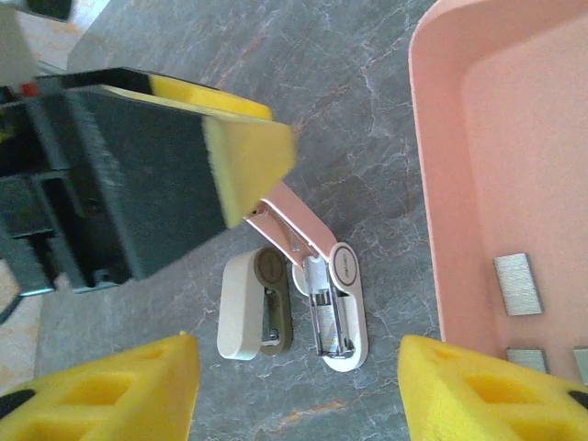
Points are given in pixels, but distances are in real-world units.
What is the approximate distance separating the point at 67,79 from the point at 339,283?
143 mm

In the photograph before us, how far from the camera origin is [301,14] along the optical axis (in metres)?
0.256

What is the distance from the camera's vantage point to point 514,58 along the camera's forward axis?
0.517ft

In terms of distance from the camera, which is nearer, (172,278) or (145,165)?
(145,165)

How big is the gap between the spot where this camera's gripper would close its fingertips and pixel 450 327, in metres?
0.061

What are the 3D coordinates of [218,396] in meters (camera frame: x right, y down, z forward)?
(-0.058, 0.130, 0.260)

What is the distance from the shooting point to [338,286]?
0.179 m

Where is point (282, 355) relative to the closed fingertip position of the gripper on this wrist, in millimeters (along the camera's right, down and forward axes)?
(-10, 51, 132)

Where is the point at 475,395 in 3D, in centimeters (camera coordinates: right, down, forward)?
(3.1, 3.1, 6.2)

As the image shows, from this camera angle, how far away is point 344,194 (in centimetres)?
21.1

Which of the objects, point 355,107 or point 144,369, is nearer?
point 144,369

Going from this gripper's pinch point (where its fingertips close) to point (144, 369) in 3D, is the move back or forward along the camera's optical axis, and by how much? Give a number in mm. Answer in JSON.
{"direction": "back", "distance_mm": 23}

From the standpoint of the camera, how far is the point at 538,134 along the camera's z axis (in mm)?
148

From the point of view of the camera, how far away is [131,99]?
0.321 feet

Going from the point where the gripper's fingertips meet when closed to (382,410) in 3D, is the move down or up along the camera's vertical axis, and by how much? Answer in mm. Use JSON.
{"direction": "down", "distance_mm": 61}

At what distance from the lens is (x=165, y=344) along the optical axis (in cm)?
8.3

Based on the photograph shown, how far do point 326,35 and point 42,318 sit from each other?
1.936 feet

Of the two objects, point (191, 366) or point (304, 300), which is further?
point (304, 300)

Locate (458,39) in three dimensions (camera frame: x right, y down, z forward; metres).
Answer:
(0.070, -0.077, 0.154)

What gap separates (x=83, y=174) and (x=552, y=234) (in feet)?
0.552

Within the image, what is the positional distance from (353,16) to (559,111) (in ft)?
0.447

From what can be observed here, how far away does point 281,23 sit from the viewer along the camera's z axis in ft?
0.885

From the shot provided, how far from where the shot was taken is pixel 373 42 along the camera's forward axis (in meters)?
0.212

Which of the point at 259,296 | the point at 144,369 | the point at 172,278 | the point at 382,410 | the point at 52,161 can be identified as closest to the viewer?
the point at 144,369

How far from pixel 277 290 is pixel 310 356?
0.043m

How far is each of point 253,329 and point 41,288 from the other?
0.359ft

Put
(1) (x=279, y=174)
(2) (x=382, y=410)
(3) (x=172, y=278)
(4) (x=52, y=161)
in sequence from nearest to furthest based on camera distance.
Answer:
(4) (x=52, y=161), (1) (x=279, y=174), (2) (x=382, y=410), (3) (x=172, y=278)
